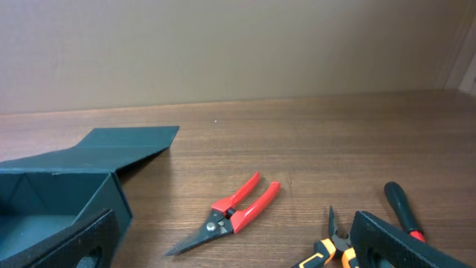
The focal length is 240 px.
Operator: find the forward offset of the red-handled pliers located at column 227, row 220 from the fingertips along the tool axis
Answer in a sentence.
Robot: The along-axis distance from the fingertips to the red-handled pliers located at column 227, row 220 works out to 6 inches.
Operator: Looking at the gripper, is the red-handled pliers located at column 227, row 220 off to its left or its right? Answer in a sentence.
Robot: Horizontally, the red-handled pliers located at column 227, row 220 is offset from the gripper to the left.
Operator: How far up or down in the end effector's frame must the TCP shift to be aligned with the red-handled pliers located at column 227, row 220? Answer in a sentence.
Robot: The up/down move of the end effector in its own frame that lines it up with the red-handled pliers located at column 227, row 220 is 6 inches down.
